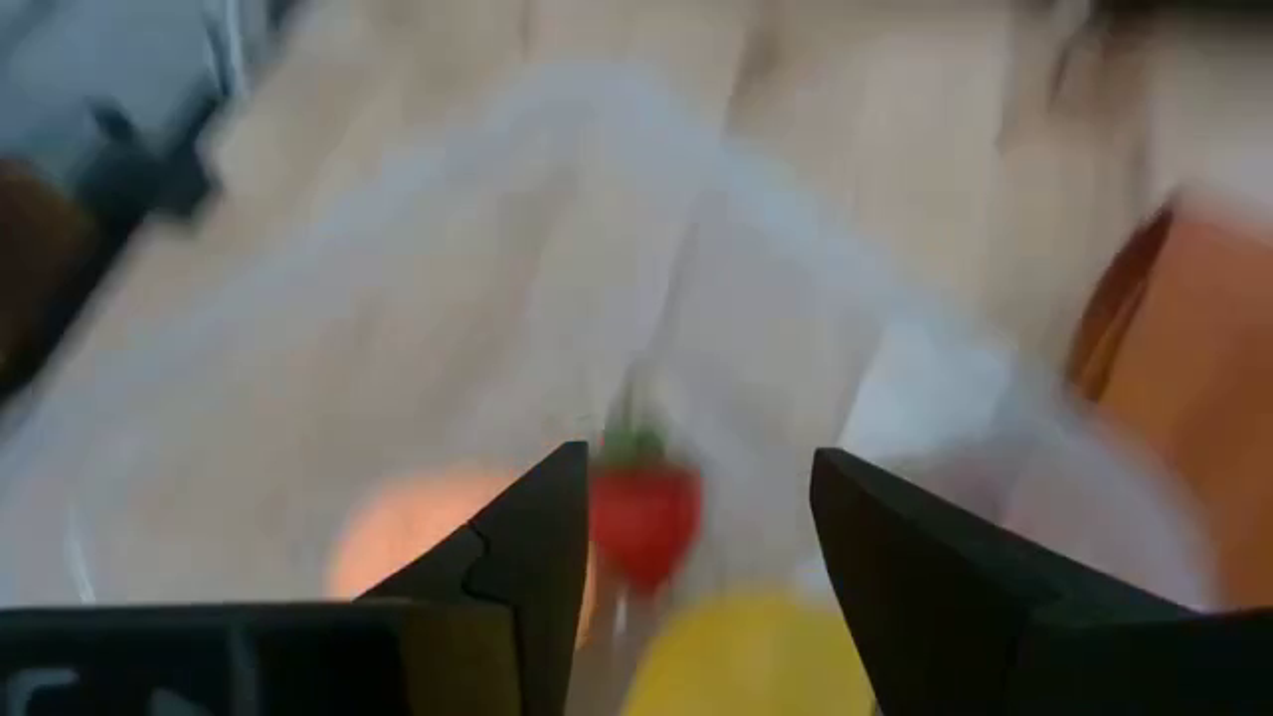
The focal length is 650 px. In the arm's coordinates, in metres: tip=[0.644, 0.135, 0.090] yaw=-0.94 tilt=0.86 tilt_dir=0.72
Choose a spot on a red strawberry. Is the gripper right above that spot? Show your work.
Red strawberry: pixel (641, 516)
Where the gripper would land: (698, 550)
Offset right in the picture: about -0.014 m
Offset up in the picture: about 0.005 m
Picture right, in the arm's axes = (cos(yaw), sin(yaw)) = (cos(-0.94), sin(-0.94)) = (0.590, -0.808)
Picture up, in the arm's axes = (-sin(yaw), cos(yaw)) = (0.808, 0.590)
Move = offset right * picture right + offset up * picture up = -0.014 * (0.590, -0.808) + 0.005 * (0.808, 0.590) = (-0.004, 0.014) m
Goal = tip + move = (0.644, 0.135) + (-0.004, 0.014) = (0.640, 0.149) m
Distance to move = sqrt((-0.004)^2 + 0.014^2) = 0.015 m
Lined up (within 0.02 m)? 0.015 < 0.02, so yes
